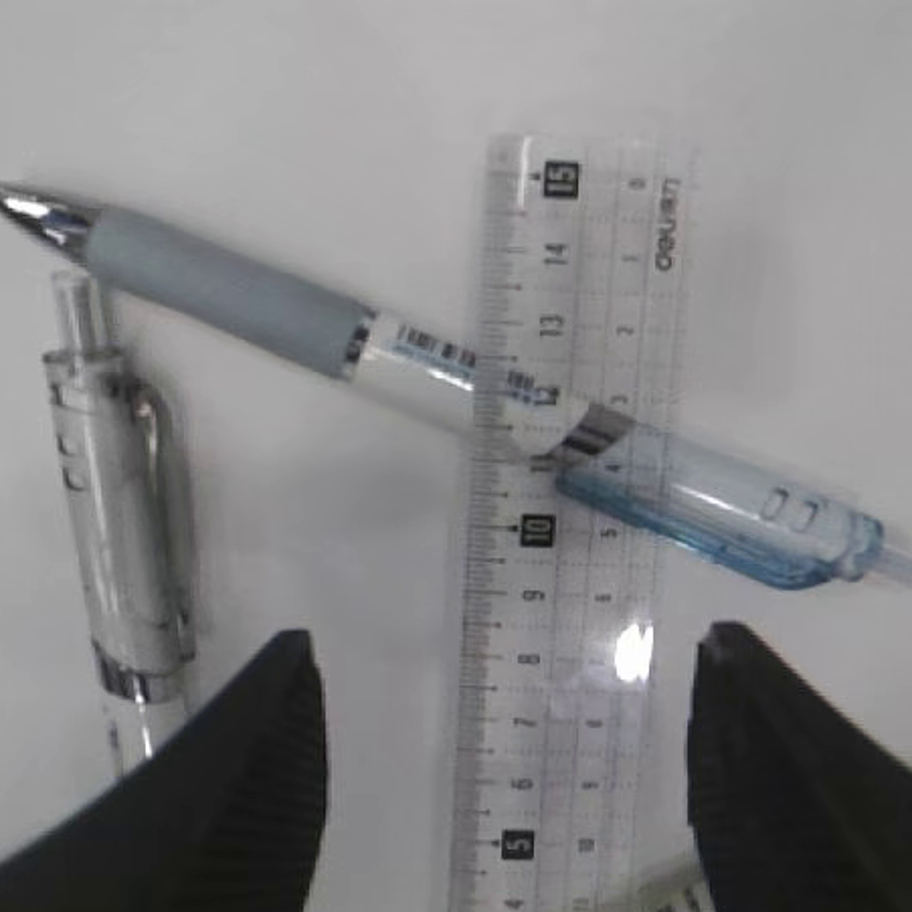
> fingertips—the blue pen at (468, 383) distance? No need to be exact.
The fingertips are 4 cm from the blue pen at (468, 383).
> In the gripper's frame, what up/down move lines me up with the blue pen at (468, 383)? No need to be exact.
The TCP, moving up or down in the tool frame to center on the blue pen at (468, 383), needs to go 2 cm up.
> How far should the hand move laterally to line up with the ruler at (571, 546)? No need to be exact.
Estimate: 1 cm to the right.
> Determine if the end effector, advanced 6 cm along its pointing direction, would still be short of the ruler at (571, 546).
Nope.
